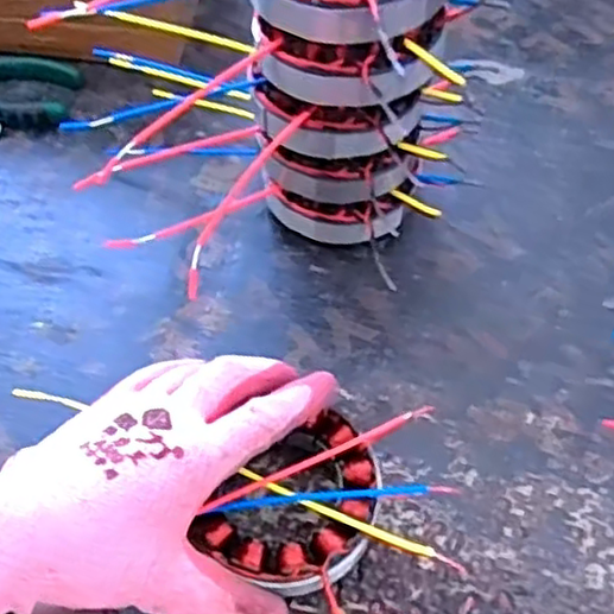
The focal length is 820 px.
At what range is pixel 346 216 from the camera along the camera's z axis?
442mm

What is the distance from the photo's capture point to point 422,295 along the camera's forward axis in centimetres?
44.7

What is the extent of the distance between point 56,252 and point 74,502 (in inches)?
8.28

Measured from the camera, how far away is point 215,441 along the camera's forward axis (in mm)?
324

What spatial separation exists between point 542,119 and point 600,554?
0.27m

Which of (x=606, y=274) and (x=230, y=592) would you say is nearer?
(x=230, y=592)

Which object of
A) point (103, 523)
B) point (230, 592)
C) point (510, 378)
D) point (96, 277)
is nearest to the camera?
point (103, 523)

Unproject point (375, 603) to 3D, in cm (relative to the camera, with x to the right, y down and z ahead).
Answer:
(3.0, 13.1, 35.7)

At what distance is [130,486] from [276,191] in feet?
0.66

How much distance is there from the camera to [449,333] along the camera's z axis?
1.421 feet

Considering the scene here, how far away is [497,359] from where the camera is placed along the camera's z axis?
0.42 meters

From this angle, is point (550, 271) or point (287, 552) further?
point (550, 271)

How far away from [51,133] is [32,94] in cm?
3.3

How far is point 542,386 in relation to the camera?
41.3 centimetres

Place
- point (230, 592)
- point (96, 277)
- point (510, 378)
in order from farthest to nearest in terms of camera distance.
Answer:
point (96, 277), point (510, 378), point (230, 592)

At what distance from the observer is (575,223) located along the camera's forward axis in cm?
47.9

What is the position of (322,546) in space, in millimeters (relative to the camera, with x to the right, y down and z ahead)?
(6, 101, 343)

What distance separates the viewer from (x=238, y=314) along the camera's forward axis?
1.440 ft

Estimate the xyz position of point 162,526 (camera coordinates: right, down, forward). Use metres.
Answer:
(-0.055, 0.083, 0.304)

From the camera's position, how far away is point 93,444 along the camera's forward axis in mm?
313

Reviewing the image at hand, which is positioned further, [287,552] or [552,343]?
[552,343]

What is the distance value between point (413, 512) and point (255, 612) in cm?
9.1

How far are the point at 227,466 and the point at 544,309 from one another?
8.00 inches
